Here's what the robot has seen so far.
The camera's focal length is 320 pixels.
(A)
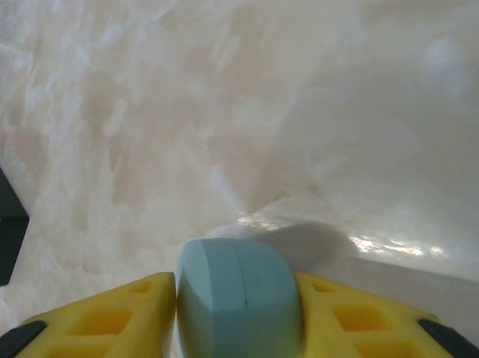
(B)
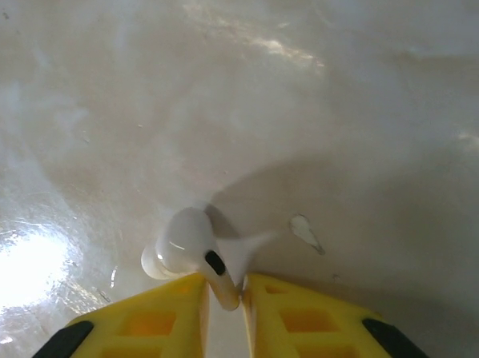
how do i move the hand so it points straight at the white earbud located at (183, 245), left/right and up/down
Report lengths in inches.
Left: 0.5 in, up: 0.6 in.
